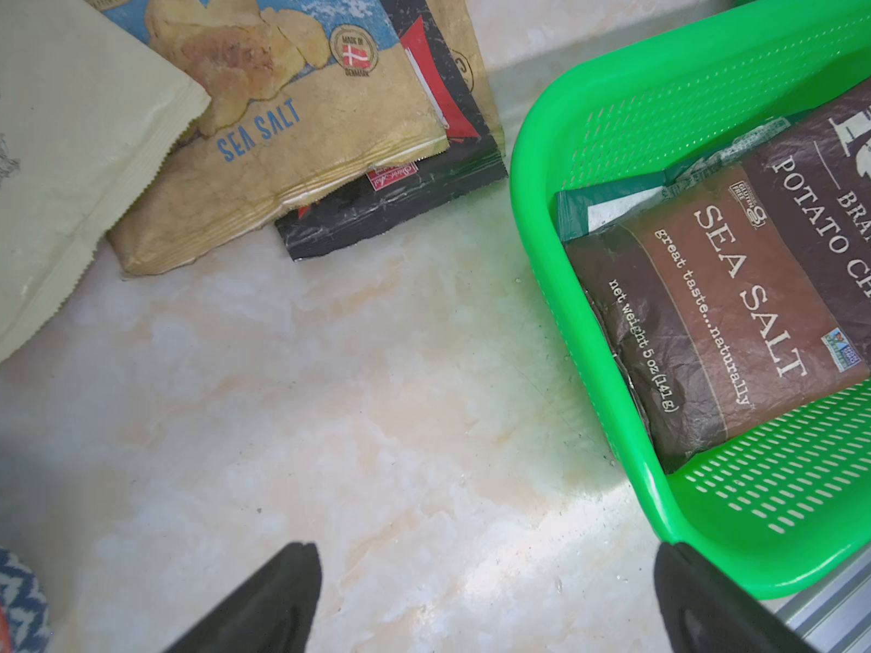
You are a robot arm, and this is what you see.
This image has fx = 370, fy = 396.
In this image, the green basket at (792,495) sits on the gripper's right.
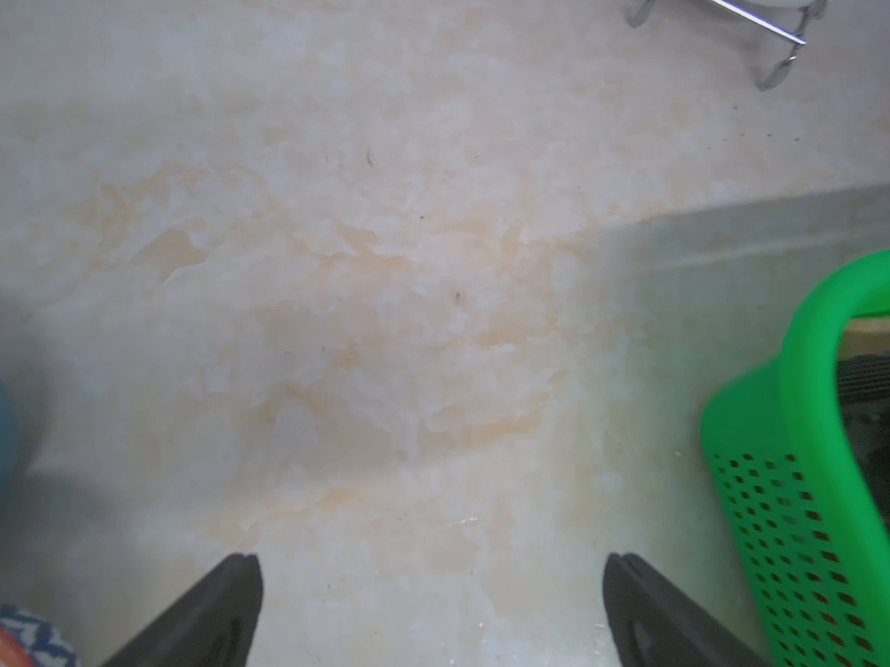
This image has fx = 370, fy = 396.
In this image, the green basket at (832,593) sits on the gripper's right.
